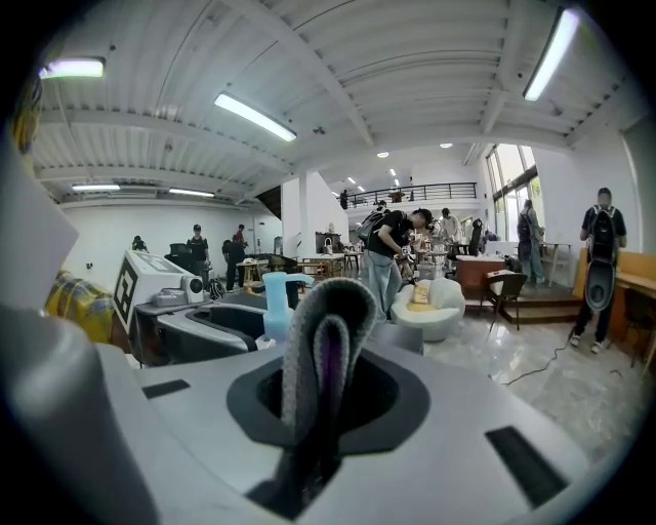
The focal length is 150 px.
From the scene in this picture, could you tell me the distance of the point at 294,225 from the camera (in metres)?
4.10

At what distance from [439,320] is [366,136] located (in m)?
2.76

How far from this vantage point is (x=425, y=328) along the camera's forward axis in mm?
1276

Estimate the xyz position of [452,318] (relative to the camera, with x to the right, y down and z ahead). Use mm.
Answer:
(1130, 516, 1191)

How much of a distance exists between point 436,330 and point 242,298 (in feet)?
5.23

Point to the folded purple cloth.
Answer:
(326,339)

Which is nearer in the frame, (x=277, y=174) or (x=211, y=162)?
(x=211, y=162)

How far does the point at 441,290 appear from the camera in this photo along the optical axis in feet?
5.11

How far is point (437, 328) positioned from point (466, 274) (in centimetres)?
106.8

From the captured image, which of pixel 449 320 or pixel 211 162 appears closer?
pixel 449 320

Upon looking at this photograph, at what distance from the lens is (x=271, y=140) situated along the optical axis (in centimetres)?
226.4

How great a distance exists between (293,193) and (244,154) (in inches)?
69.22

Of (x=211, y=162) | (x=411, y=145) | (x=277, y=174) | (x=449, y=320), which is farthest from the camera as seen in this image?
(x=277, y=174)

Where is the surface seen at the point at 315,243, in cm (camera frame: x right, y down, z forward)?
(-38.0, -45.4, 350.3)

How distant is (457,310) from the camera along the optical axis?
1206mm

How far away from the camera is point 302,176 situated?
3.14 metres

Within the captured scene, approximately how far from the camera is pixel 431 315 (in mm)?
1308

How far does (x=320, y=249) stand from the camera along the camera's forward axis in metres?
3.65
